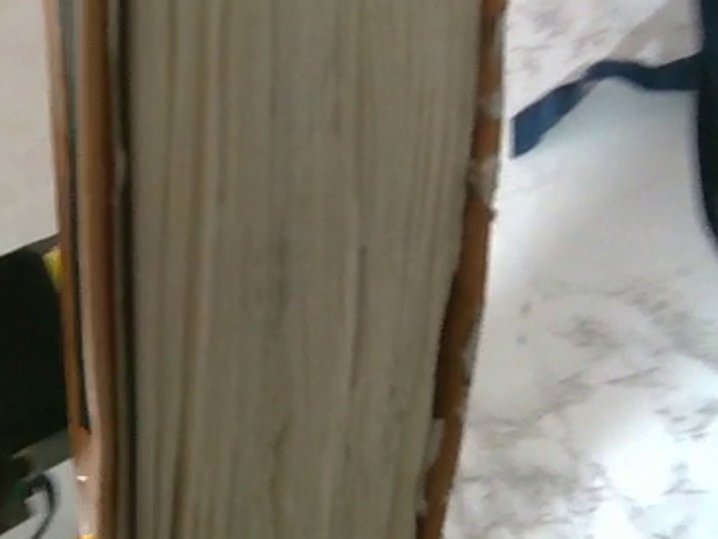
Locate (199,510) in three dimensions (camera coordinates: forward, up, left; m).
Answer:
(0.056, -0.018, 0.012)

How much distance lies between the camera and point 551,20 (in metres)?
0.43

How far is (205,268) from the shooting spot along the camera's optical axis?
53mm

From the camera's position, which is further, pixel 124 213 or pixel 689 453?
pixel 689 453

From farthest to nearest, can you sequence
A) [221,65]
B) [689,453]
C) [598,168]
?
[598,168]
[689,453]
[221,65]

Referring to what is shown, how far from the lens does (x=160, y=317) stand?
52 mm

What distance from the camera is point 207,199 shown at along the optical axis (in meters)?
0.05

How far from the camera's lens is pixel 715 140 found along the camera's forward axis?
28.4 centimetres

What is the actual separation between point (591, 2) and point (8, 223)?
521 millimetres

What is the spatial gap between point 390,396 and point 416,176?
0.02 meters

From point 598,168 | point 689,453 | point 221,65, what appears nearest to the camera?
point 221,65

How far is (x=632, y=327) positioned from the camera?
13.91 inches

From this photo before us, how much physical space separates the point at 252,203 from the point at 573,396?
0.34m

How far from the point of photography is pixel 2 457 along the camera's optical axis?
0.19m

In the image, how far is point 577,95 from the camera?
40.4 centimetres

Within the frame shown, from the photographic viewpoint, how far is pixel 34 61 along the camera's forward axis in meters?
0.65

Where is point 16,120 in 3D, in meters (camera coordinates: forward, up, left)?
(0.658, 0.133, 0.306)

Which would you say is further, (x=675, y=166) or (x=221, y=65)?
(x=675, y=166)

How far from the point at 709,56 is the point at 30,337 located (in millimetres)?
254

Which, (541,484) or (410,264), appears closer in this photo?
(410,264)

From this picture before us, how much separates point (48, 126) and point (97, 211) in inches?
27.03

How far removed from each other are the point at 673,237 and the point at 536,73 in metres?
0.14

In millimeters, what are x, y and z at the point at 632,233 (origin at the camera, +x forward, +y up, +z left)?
(363, 16, -120)
